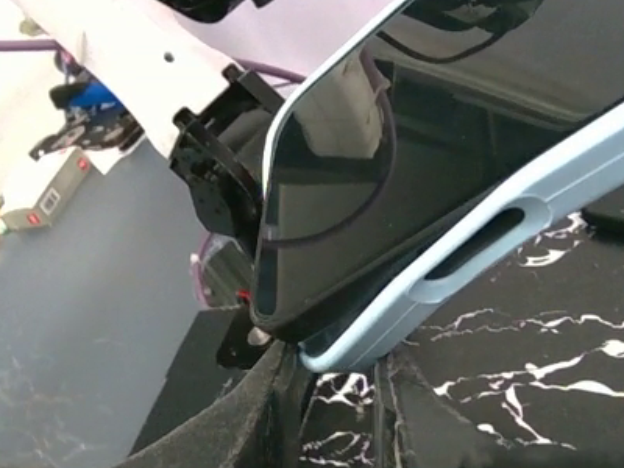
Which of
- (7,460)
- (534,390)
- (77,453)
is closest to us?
(534,390)

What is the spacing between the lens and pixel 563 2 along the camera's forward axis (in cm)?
10.9

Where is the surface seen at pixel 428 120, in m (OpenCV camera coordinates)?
(0.021, -0.020, 0.122)

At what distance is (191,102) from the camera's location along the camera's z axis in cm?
43.1

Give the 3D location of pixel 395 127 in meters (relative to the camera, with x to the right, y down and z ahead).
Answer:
(0.016, -0.020, 0.128)

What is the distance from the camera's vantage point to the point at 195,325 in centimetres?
53.2

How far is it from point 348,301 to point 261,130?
0.323 metres

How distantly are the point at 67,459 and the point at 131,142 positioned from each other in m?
0.466

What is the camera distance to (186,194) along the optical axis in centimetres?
70.4

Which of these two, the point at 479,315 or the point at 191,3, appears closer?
the point at 191,3

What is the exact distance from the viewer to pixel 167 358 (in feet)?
1.701

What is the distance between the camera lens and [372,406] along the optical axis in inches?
15.62

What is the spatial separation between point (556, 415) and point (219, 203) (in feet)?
0.788

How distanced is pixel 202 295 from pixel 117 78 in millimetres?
191

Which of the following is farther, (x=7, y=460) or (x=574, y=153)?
(x=7, y=460)

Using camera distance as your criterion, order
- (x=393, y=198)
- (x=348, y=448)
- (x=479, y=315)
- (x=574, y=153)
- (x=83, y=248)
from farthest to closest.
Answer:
(x=83, y=248)
(x=479, y=315)
(x=348, y=448)
(x=393, y=198)
(x=574, y=153)

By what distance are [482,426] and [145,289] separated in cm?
34.9

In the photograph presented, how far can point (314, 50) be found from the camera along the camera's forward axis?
0.740 metres

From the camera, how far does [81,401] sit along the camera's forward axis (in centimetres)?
52.7

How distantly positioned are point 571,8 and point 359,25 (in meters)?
0.623

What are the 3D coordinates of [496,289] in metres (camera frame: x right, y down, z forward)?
(0.118, 0.035, 0.421)

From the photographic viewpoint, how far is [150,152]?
82.0 cm
